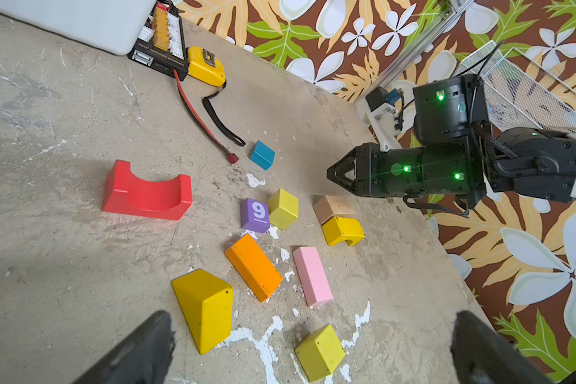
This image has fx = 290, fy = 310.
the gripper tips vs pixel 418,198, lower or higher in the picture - lower
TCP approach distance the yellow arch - 25.3cm
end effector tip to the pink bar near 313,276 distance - 23.9cm
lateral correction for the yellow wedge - left
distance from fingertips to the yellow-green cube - 19.0cm
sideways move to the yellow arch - right: 4.7cm
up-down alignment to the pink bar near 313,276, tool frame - down: 16.1cm
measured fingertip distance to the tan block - 31.7cm
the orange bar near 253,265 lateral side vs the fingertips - left
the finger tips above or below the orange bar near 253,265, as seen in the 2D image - below
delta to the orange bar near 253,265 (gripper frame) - left: 5.4cm, down: 11.6cm and forward: 14.6cm
